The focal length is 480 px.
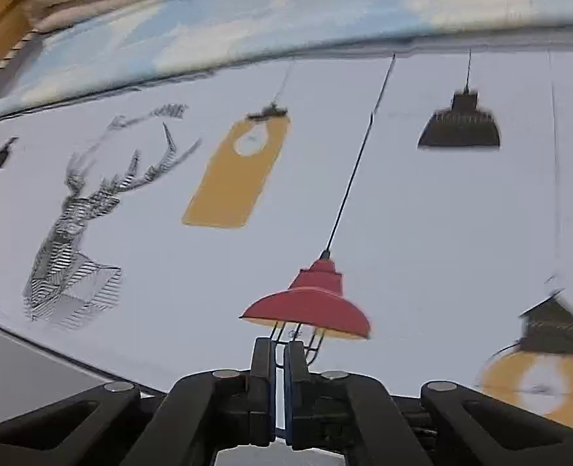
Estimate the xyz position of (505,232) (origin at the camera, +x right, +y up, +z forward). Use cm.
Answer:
(12.3, 0.0, 25.7)

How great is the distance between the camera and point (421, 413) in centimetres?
8.6

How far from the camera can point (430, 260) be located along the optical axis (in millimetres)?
268

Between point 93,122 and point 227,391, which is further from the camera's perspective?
point 93,122

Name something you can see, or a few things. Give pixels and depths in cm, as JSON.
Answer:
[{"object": "lamp-and-deer printed sheet", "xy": [479, 204], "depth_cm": 27.6}]

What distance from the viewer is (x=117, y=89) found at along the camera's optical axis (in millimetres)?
581

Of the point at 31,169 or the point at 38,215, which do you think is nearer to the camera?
the point at 38,215

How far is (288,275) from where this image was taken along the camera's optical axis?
0.299m

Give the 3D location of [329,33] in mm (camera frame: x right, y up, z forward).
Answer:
(43, 195, 451)

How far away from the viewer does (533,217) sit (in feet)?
0.838

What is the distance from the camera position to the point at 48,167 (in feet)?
1.727

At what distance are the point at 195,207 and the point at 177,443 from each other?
0.313 m

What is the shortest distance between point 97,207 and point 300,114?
20.2 cm

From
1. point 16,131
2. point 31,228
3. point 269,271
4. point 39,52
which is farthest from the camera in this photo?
point 39,52

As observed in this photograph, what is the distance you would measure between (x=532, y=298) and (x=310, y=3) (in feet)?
1.380

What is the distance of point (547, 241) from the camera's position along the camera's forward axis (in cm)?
24.4

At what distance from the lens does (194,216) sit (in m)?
0.367

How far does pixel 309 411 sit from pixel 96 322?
0.948 ft
